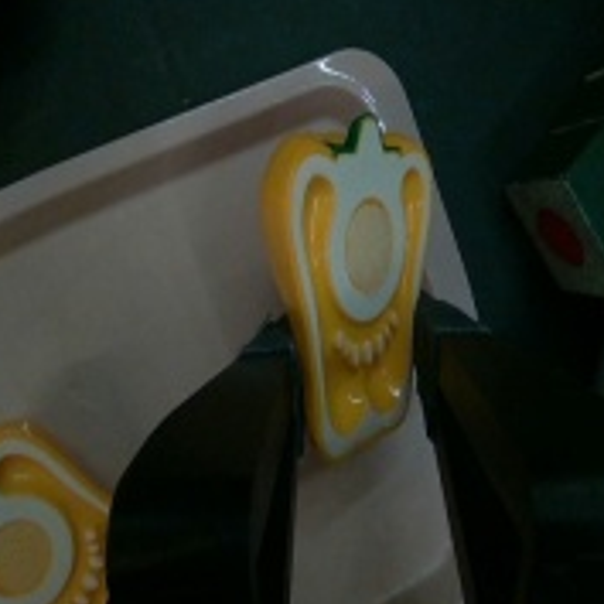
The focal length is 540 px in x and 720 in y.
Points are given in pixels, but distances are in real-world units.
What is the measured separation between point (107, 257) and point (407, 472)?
0.10 m

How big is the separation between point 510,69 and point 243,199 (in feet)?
0.31

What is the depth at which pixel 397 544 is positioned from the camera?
173mm

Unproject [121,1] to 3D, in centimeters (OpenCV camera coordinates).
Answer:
(-5.3, -6.6, 15.5)

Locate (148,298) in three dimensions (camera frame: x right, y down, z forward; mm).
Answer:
(-44, -1, 157)

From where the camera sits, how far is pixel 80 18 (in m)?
0.15

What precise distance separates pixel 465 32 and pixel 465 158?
31 millimetres

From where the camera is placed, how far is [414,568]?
0.17 m

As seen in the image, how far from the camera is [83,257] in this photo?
154mm

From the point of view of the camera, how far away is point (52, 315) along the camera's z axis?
154mm

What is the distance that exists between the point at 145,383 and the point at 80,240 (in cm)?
3.5

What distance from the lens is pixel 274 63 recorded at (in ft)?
0.53

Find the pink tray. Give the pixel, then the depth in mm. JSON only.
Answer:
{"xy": [100, 237], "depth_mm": 155}

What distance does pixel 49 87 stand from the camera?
0.15 metres

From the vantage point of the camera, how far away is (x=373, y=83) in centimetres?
15.4
